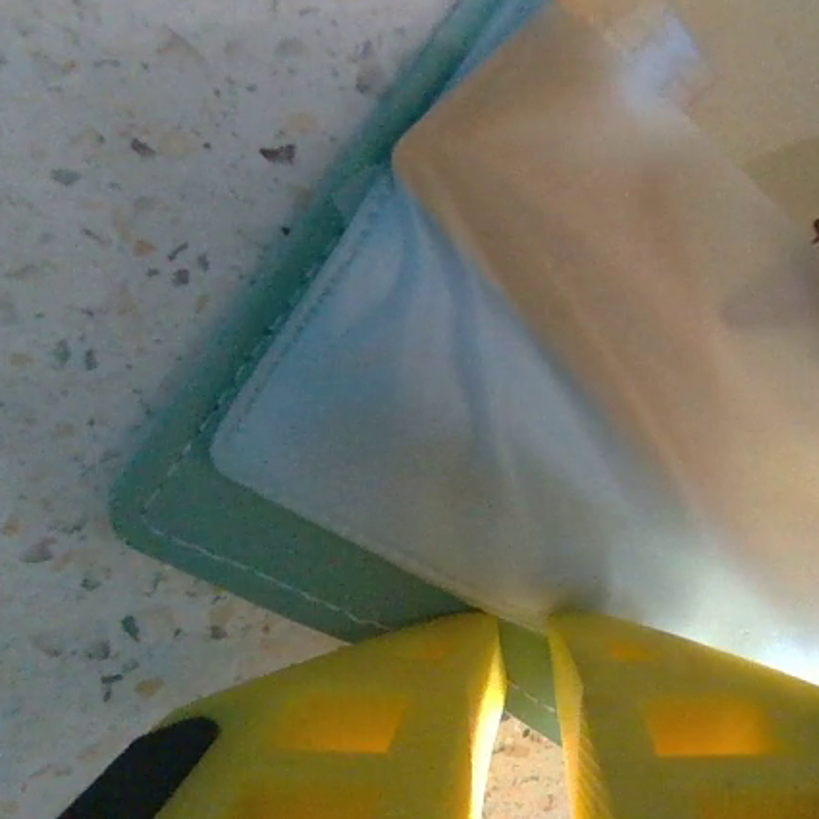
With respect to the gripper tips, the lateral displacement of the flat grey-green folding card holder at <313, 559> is 2.4 cm left.
